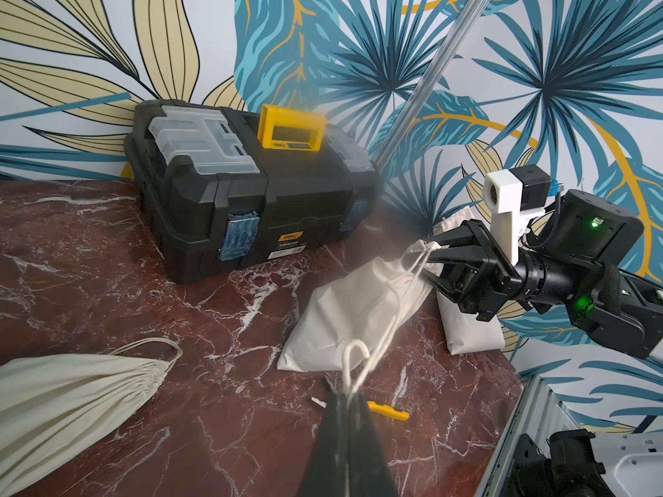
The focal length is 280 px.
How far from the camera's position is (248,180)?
14.65 inches

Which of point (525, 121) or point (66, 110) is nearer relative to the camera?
point (66, 110)

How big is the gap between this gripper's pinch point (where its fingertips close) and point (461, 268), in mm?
240

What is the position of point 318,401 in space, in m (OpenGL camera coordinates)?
(-0.019, -0.214, -0.416)

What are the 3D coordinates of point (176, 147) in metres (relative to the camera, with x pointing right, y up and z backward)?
(-0.185, 0.114, -0.344)

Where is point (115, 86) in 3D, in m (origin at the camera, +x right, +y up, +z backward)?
(-0.308, 0.217, -0.412)

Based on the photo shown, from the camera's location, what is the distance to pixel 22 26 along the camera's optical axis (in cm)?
32.7

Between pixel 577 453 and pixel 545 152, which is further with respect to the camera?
pixel 545 152

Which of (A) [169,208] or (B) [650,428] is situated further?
(B) [650,428]

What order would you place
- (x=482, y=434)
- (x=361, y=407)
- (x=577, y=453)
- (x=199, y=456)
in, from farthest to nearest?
(x=482, y=434), (x=577, y=453), (x=199, y=456), (x=361, y=407)

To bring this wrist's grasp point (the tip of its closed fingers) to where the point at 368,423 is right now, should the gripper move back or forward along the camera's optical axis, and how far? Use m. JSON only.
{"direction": "back", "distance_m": 0.019}

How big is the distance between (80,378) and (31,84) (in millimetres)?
350

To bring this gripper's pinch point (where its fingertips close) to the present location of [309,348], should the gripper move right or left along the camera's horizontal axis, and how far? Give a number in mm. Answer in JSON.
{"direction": "left", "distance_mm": 33}

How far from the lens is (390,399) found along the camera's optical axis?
480 mm

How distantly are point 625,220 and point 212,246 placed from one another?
46.2cm

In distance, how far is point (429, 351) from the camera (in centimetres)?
59.1

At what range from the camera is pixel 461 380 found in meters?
0.581

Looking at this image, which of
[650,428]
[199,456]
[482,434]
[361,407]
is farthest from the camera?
[650,428]

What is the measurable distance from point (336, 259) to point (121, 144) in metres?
0.432

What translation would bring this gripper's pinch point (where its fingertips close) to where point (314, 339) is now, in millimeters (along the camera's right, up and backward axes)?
(-26, -64, -277)

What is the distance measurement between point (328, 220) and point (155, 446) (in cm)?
38.6

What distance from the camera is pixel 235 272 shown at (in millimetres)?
492

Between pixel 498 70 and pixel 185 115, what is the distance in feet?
2.338

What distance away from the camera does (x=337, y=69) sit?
1.996 ft

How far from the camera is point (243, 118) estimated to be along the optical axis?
1.488ft

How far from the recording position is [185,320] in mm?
407

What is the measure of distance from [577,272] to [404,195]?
0.651 meters
